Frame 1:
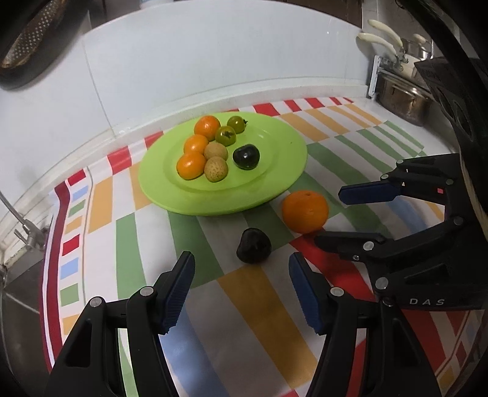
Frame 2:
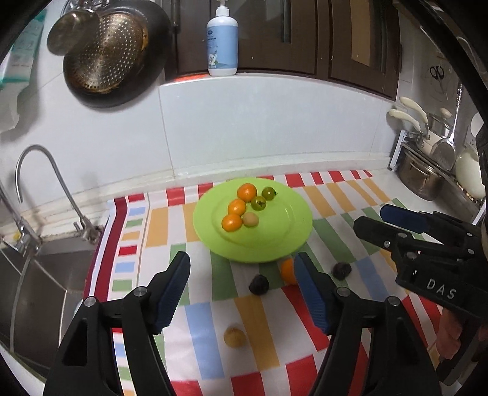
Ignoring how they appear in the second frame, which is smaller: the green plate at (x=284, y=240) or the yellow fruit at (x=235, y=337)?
The yellow fruit.
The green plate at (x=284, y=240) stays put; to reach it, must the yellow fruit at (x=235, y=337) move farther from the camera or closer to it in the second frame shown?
Farther.
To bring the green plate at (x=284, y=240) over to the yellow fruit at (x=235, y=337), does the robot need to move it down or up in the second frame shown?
Down.
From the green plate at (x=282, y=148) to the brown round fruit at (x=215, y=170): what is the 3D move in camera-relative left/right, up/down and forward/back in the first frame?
Left by 0.080 meters / down by 0.037 meters / back by 0.034 meters.
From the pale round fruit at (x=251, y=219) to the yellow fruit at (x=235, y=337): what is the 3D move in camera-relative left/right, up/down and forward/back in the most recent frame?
Left by 0.024 meters / down by 0.128 meters / back by 0.143 meters.
